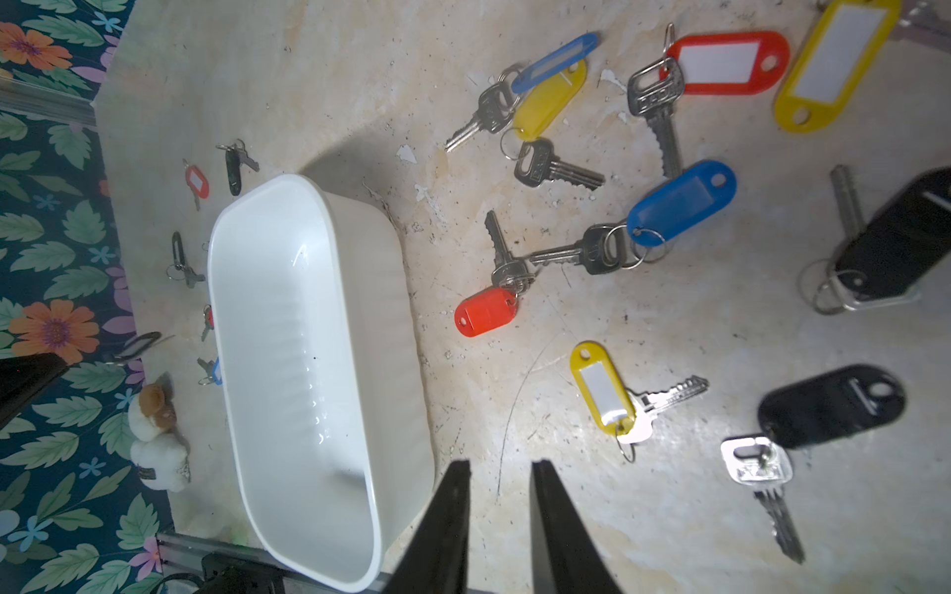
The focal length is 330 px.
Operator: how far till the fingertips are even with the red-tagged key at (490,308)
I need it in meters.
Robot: 0.119 meters.
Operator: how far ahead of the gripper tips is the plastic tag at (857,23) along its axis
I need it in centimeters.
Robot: 9.2 centimeters.
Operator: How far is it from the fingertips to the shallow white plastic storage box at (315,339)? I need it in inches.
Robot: 10.3 inches.
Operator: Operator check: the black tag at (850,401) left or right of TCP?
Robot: Right.
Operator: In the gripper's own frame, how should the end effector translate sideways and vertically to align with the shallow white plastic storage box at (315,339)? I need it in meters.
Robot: Left 0.158 meters, down 0.085 meters.
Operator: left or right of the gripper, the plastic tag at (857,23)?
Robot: Right.
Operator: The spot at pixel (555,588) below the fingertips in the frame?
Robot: Yes.
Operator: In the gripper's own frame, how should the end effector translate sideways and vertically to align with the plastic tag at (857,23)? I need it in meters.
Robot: Right 0.139 meters, up 0.117 meters.
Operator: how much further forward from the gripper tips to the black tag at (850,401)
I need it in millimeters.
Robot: 39 millimeters.
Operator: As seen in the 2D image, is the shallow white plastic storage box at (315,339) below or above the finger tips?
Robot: Above.
